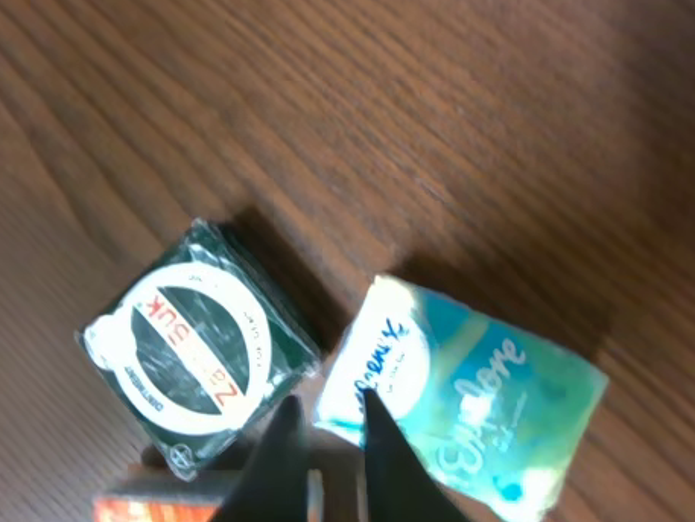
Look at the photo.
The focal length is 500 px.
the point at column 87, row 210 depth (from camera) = 7.4 inches
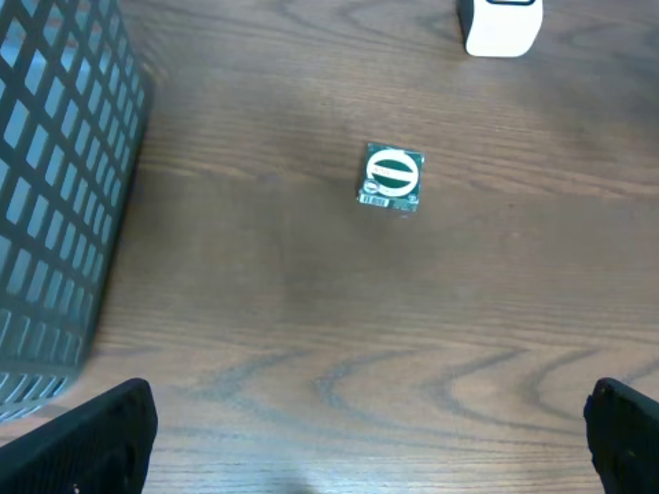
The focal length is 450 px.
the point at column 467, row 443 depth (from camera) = 16.3 inches
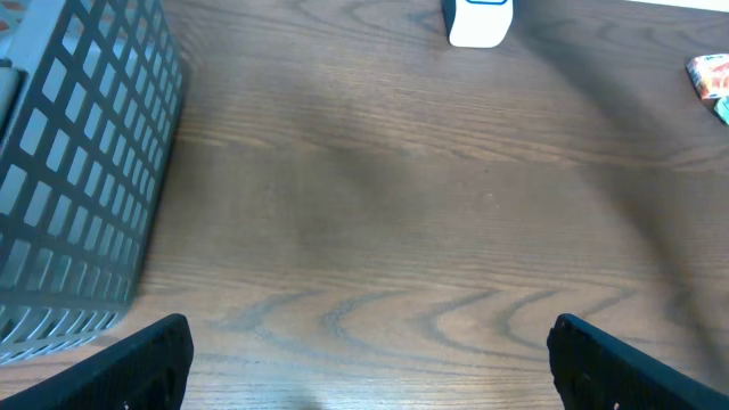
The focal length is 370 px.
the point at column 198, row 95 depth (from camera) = 19.6 inches
